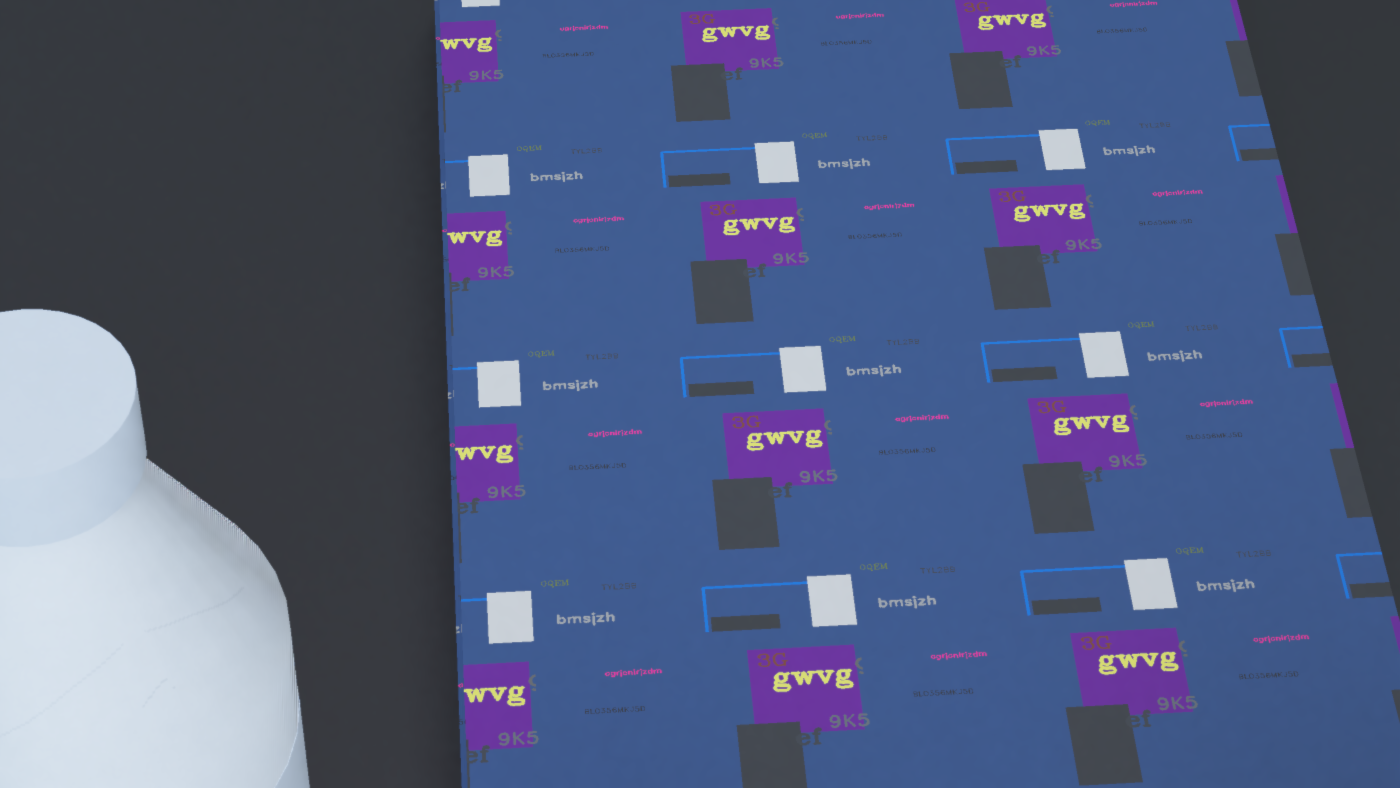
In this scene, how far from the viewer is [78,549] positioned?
483mm

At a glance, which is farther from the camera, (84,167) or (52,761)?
(84,167)

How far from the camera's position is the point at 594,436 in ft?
2.20

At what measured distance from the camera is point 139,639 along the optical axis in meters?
0.49

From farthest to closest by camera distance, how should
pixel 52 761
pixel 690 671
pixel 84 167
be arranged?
pixel 84 167 > pixel 690 671 > pixel 52 761

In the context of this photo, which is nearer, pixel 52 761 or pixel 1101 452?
pixel 52 761

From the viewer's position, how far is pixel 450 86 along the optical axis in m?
0.73

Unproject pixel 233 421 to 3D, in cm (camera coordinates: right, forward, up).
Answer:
(-8.8, 70.2, -0.5)

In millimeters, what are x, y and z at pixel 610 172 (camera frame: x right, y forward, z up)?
(-17, 717, 43)

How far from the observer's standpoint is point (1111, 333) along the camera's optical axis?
68.8cm

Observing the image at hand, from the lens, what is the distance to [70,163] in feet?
2.46

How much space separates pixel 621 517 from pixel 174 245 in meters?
0.13

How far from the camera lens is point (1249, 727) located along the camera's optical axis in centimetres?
62.4

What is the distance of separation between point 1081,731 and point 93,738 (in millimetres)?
196

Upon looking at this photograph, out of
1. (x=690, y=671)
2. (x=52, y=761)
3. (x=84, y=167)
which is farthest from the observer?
(x=84, y=167)

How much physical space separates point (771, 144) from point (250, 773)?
24.8 cm

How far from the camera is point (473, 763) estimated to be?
618 millimetres

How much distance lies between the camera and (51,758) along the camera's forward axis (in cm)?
49.0

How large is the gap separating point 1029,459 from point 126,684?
8.78 inches

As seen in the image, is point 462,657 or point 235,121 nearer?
point 462,657

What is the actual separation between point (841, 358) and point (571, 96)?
88 millimetres

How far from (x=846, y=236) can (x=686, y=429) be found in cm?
5.8

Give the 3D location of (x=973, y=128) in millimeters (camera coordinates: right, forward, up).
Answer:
(53, 726, 52)
